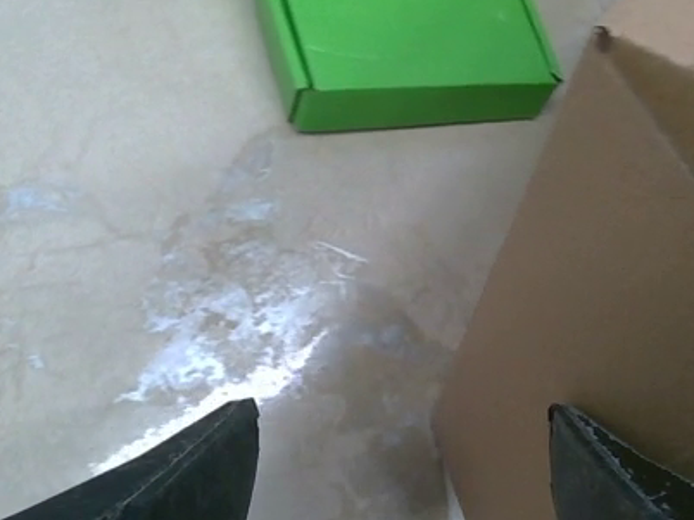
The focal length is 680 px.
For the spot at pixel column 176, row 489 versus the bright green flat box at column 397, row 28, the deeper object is the bright green flat box at column 397, row 28.
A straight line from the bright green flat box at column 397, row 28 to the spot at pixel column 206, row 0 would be 8.2cm long.
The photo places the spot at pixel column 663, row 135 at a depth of 10.6cm.
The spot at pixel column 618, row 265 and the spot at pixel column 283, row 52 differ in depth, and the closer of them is the spot at pixel column 618, row 265.
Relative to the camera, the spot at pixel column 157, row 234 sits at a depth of 25.5cm.
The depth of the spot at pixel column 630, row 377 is 12.8cm.
